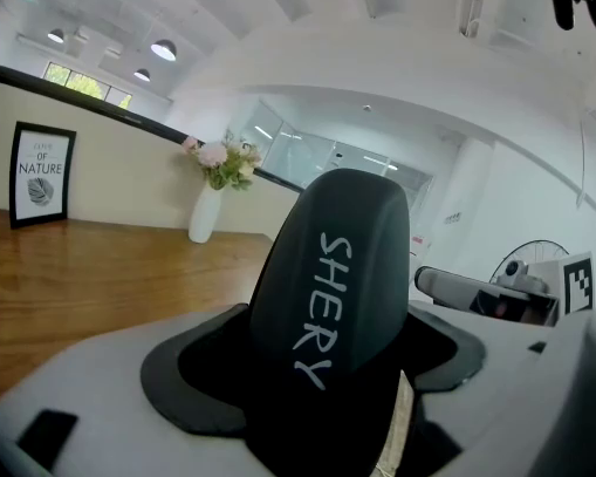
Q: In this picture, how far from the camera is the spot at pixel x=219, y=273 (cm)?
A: It's 44.4 cm away.
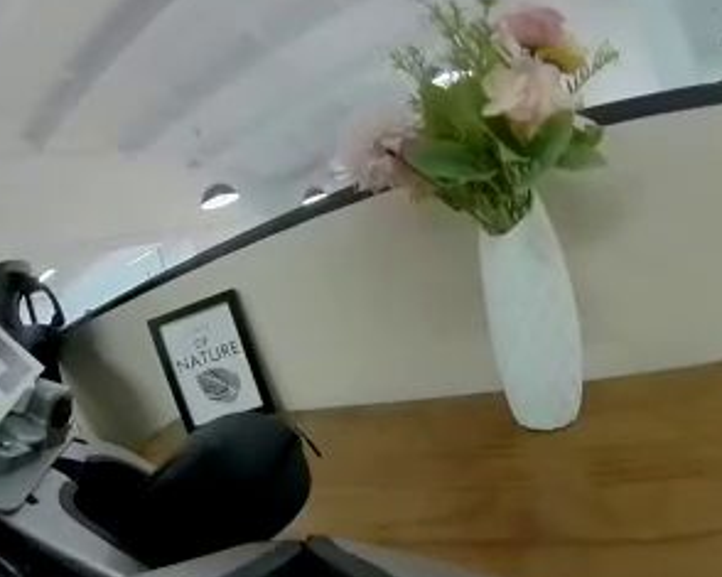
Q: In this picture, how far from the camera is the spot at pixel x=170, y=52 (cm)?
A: It's 326.0 cm away.
